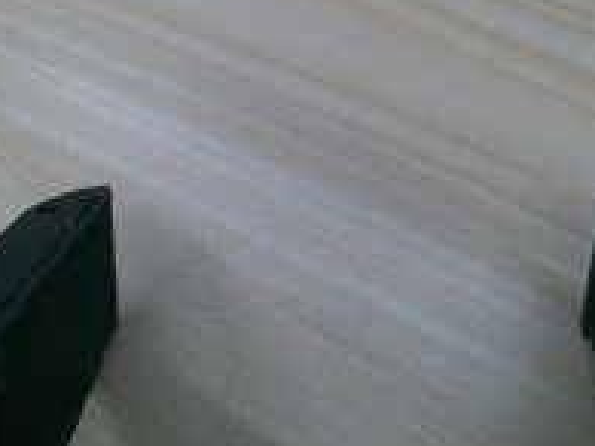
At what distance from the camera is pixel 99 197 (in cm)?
8.5

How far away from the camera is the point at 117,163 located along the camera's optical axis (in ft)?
0.387

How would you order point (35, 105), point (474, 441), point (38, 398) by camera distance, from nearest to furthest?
point (38, 398) < point (474, 441) < point (35, 105)

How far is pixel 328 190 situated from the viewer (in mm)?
117

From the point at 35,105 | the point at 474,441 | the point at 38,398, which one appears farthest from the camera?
the point at 35,105

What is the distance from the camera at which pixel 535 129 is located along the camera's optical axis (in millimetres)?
123

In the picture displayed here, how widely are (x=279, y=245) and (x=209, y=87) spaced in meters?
0.036

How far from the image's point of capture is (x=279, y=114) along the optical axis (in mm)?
123

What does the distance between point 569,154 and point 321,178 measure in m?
0.045

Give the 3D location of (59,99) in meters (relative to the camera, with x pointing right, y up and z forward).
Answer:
(-0.045, 0.024, 0.124)

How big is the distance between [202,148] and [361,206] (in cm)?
3.1

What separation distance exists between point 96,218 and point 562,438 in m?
0.073

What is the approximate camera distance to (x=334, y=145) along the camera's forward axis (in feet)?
0.396

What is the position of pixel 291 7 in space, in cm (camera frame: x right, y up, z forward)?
(-0.1, 4.5, 13.5)

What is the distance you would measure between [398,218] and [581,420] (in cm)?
4.1

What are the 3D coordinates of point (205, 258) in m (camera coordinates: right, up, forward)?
(-0.015, -0.006, 0.111)

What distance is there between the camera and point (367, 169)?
119mm

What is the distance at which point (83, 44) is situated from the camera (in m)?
0.130

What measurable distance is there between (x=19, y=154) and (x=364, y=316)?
68 mm

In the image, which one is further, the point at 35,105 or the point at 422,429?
the point at 35,105

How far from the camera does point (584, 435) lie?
3.93 inches
